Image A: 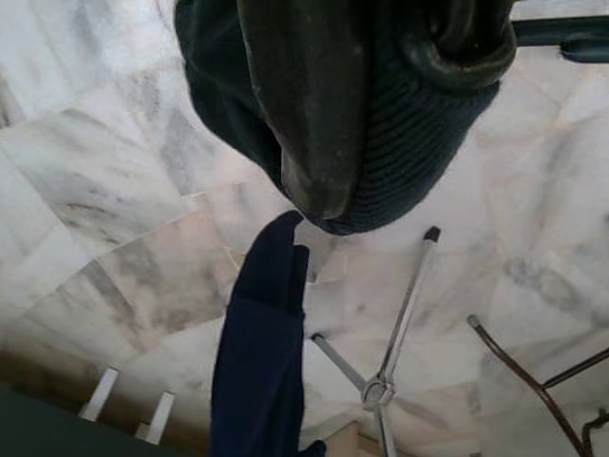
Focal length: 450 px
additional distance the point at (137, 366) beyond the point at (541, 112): 54.2 cm
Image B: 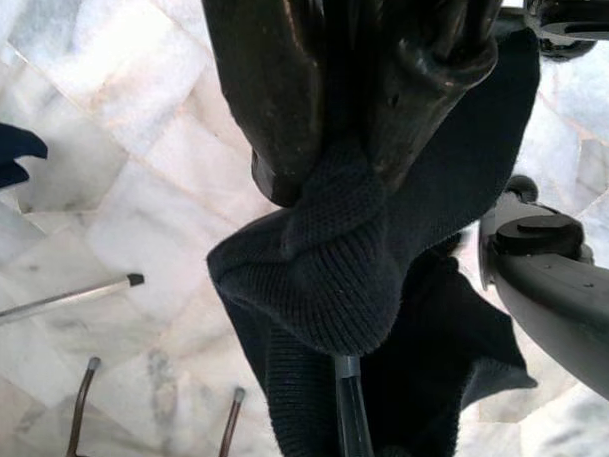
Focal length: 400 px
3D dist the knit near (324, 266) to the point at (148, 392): 109.9 cm
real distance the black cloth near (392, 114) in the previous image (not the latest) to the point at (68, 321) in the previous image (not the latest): 138.3 cm
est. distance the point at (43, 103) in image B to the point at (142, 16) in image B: 28.6 cm
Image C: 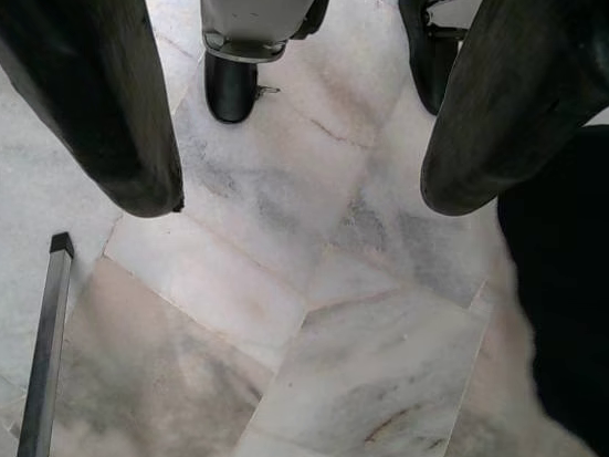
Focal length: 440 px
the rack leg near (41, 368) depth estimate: 44.5 cm
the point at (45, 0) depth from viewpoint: 7.6 cm
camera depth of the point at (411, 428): 70.6 cm
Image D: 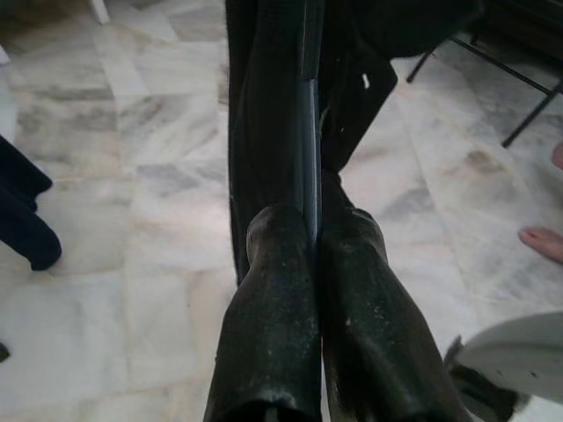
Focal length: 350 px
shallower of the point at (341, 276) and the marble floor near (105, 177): The point at (341, 276)
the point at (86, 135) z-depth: 107.4 cm
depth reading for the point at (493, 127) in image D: 119.0 cm
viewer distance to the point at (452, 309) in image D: 84.9 cm
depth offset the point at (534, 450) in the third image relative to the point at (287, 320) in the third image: 11.3 cm
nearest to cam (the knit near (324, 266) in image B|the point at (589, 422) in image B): The knit near (324, 266) in image B
